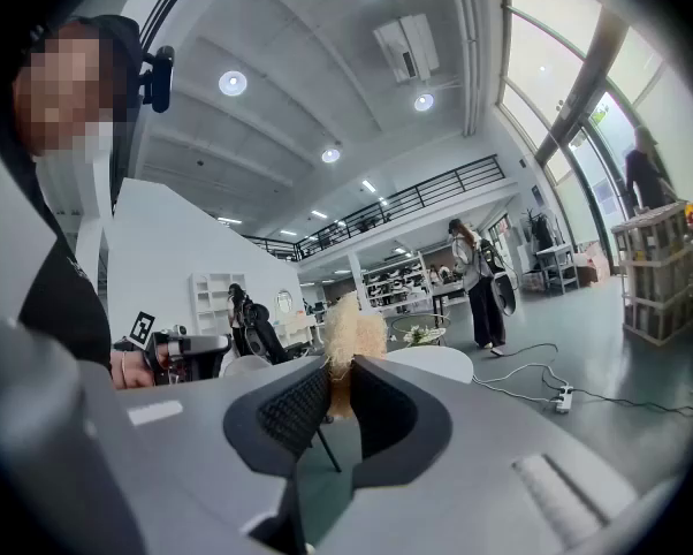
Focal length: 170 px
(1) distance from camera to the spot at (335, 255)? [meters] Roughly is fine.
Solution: 5.58 m
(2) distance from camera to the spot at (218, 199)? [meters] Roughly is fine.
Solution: 4.64 m
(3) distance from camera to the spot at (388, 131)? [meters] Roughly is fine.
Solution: 3.76 m
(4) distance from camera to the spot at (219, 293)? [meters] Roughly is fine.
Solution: 2.66 m
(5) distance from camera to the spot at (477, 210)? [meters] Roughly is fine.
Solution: 3.66 m
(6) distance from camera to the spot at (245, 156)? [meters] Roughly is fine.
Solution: 3.79 m
